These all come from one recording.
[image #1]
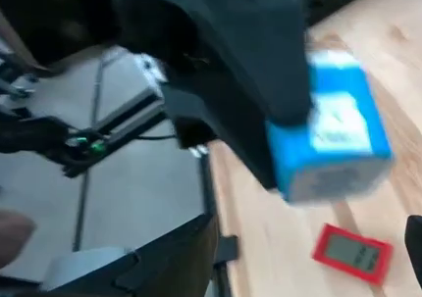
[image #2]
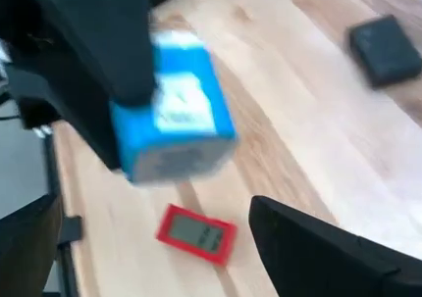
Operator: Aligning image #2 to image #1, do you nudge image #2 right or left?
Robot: right
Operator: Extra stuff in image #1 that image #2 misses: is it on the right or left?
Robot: left
